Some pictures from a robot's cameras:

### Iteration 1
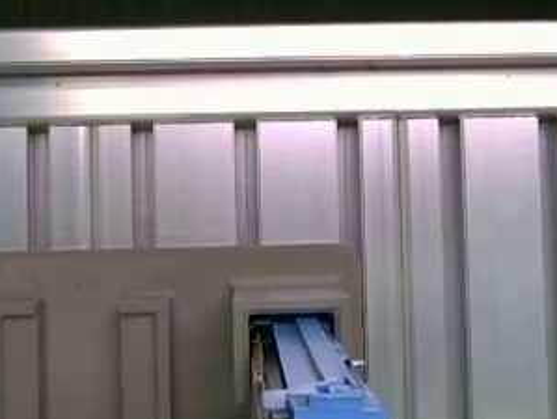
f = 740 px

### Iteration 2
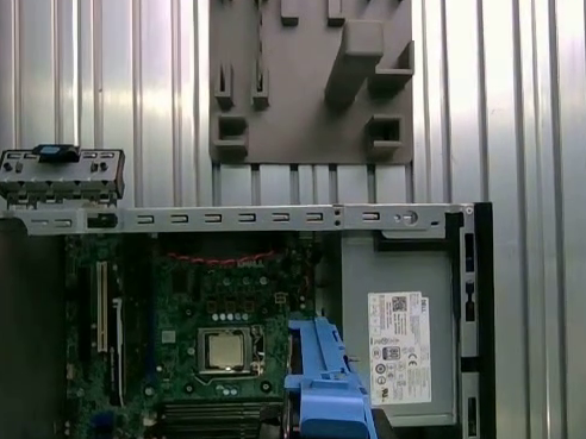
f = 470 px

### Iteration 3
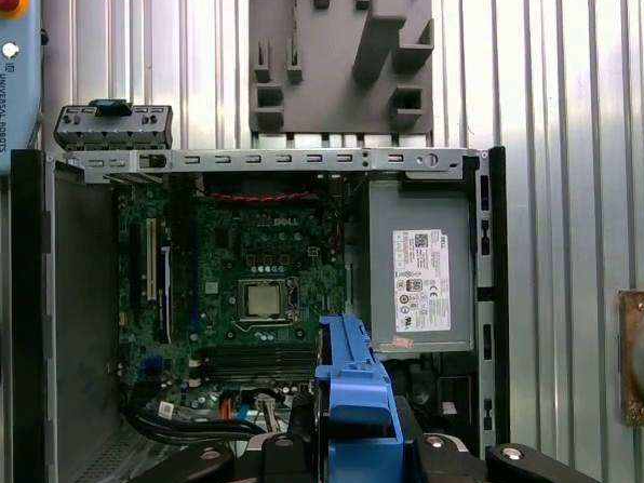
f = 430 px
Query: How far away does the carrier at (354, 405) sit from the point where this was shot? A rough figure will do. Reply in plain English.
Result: Along the camera's viewing axis, the carrier at (354, 405) is 117 millimeters out.
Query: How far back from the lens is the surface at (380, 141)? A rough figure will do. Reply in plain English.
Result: In camera coordinates, the surface at (380, 141) has a depth of 484 millimeters.
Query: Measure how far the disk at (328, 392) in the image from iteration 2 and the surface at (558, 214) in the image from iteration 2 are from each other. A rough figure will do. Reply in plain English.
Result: Measured in 3D, the distance from the disk at (328, 392) in the image from iteration 2 to the surface at (558, 214) in the image from iteration 2 is 459 millimeters.
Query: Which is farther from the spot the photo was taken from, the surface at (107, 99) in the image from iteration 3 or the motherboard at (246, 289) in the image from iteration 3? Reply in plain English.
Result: Looking at the surface at (107, 99) in the image from iteration 3 and the motherboard at (246, 289) in the image from iteration 3, the one further back is the motherboard at (246, 289) in the image from iteration 3.
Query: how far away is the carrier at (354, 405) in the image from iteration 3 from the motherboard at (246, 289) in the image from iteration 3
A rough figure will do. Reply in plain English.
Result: The motherboard at (246, 289) in the image from iteration 3 and the carrier at (354, 405) in the image from iteration 3 sit about 350 millimeters from each other.
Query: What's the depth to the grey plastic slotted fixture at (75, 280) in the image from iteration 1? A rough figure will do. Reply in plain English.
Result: The camera is separated from the grey plastic slotted fixture at (75, 280) in the image from iteration 1 by 272 millimeters.
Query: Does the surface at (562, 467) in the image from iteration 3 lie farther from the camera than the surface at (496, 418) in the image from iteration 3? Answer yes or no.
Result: No.
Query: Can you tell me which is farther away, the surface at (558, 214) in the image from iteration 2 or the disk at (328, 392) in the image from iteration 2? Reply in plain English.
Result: For the surface at (558, 214) in the image from iteration 2 versus the disk at (328, 392) in the image from iteration 2, the deeper object is the surface at (558, 214) in the image from iteration 2.
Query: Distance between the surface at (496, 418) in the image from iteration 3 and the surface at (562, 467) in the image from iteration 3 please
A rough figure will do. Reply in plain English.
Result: In the real scene, the surface at (496, 418) in the image from iteration 3 and the surface at (562, 467) in the image from iteration 3 are separated by 243 millimeters, point to point.
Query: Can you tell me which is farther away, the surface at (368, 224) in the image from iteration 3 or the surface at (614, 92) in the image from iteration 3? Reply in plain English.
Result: Comparing the surface at (614, 92) in the image from iteration 3 and the surface at (368, 224) in the image from iteration 3, the more distant object is the surface at (614, 92) in the image from iteration 3.
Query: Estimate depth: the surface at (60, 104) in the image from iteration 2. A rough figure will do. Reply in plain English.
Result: In camera coordinates, the surface at (60, 104) in the image from iteration 2 has a depth of 481 millimeters.
